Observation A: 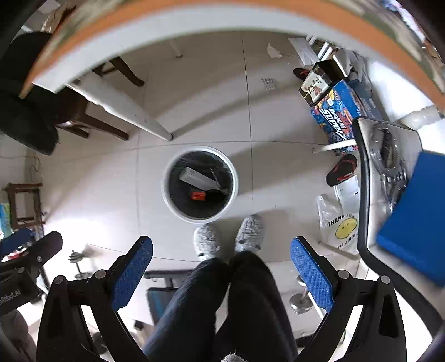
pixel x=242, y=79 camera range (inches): 31.2
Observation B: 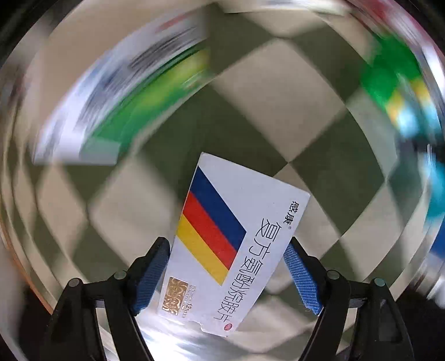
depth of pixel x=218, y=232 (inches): 3.9
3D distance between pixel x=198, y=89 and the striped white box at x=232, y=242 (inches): 3.9
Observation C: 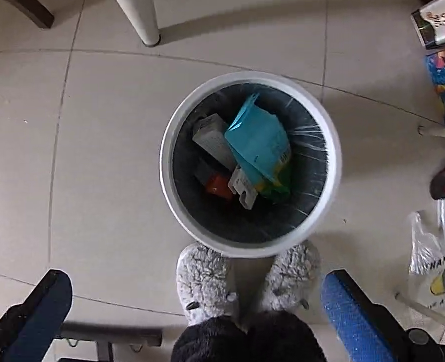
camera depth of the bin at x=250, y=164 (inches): 19.0
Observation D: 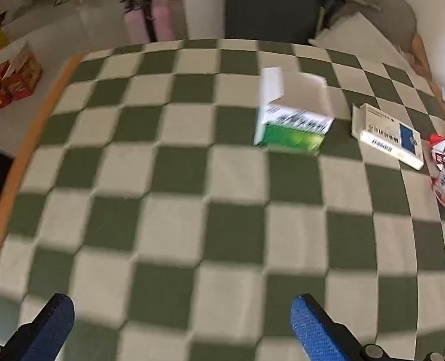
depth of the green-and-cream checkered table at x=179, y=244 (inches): 11.5
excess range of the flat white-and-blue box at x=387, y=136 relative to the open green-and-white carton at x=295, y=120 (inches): 2.2
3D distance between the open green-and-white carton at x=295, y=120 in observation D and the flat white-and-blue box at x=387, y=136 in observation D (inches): 7.5
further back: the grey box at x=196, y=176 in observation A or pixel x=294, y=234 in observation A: pixel x=294, y=234 in observation A
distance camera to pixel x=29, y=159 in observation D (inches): 13.9
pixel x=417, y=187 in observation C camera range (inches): 28.9
